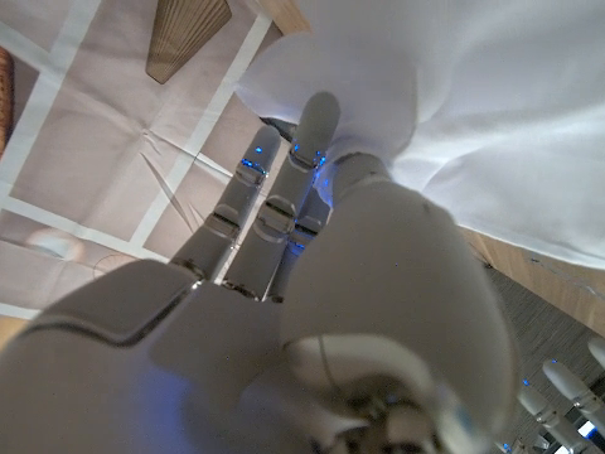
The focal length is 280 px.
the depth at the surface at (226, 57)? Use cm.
34.0 centimetres
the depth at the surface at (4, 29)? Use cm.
24.6 centimetres
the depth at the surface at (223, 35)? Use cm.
33.1 centimetres
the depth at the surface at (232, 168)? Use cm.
39.5 centimetres
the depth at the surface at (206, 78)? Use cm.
33.8 centimetres
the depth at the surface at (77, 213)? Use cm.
33.0 centimetres
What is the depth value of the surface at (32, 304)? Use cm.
34.7 centimetres
